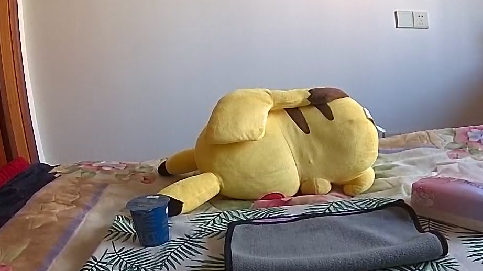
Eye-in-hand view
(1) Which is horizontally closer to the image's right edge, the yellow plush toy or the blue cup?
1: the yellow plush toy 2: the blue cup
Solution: 1
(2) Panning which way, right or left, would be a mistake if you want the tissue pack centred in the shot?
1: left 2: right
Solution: 1
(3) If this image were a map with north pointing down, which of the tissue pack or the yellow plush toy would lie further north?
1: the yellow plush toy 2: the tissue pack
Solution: 2
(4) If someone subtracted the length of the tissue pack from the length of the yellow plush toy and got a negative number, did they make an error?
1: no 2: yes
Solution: 2
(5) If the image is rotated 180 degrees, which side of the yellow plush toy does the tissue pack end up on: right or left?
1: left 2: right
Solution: 1
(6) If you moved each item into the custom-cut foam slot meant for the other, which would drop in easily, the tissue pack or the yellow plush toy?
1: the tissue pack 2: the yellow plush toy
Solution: 1
